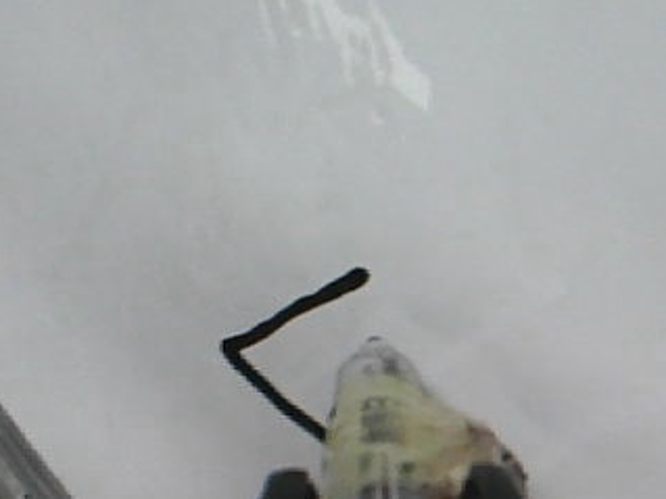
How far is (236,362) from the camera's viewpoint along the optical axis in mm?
235

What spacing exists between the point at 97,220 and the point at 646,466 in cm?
14.5

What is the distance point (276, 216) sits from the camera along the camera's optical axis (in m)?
0.23

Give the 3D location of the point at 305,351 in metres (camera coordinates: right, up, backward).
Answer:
(-0.006, -0.023, -0.226)

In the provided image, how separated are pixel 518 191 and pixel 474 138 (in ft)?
0.05

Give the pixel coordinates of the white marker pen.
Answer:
[383,420]

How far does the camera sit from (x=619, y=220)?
0.621ft

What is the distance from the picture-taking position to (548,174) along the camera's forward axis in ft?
0.65

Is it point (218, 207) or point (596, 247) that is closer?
point (596, 247)

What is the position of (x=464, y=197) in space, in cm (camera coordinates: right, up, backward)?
(2.7, 1.1, -20.6)

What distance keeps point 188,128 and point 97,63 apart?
34 mm

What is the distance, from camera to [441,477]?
115 millimetres

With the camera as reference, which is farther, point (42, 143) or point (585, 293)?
point (42, 143)

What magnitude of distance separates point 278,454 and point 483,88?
3.64 inches

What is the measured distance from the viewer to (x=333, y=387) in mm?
222

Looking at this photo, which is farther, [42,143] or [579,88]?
[42,143]

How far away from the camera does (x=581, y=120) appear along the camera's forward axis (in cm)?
19.3

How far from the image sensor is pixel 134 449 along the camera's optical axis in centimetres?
25.2
